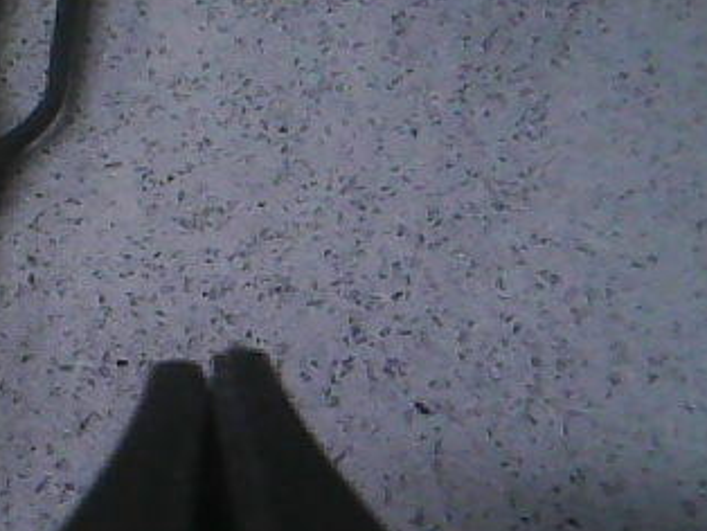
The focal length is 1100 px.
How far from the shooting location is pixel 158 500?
8.6 cm

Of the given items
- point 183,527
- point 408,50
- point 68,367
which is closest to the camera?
point 183,527

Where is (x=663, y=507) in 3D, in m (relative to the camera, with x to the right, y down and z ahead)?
(0.068, 0.053, 0.266)

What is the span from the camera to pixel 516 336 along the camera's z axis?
0.914 ft

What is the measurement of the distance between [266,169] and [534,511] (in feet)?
0.34

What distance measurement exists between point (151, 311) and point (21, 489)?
0.05 meters

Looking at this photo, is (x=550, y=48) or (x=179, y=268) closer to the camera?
(x=179, y=268)

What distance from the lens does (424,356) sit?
0.28 m

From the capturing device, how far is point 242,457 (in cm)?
9.3

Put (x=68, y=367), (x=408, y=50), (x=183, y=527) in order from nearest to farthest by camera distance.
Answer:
(x=183, y=527) < (x=68, y=367) < (x=408, y=50)

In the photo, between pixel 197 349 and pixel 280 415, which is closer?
pixel 280 415

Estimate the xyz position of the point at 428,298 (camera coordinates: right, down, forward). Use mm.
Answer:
(18, 8, 281)

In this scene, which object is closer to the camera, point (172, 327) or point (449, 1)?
point (172, 327)

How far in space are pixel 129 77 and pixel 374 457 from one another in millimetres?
122

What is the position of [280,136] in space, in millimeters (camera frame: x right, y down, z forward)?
(-19, -35, 296)

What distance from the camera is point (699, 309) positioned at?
0.932 ft

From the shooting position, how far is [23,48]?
30.2 cm

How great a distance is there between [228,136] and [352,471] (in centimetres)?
9.3

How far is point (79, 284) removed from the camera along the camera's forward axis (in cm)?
27.6

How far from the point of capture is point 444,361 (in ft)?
0.90

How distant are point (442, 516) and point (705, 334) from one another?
0.08 meters

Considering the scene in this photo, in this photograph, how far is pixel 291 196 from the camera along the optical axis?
289 mm

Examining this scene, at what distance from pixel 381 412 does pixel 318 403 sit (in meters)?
0.01
